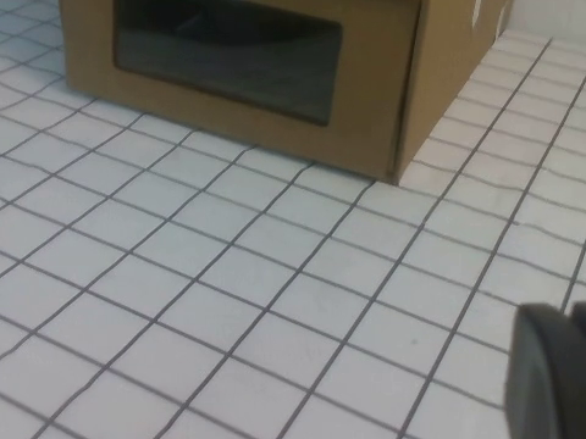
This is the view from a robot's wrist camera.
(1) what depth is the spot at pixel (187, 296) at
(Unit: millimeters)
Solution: 416 mm
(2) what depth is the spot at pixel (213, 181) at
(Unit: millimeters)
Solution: 511 mm
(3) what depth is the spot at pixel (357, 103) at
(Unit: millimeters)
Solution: 493 mm
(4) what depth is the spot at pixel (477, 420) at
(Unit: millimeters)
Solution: 357 mm
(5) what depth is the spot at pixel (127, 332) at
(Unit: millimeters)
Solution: 392 mm
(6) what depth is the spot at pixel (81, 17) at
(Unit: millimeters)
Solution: 560 mm
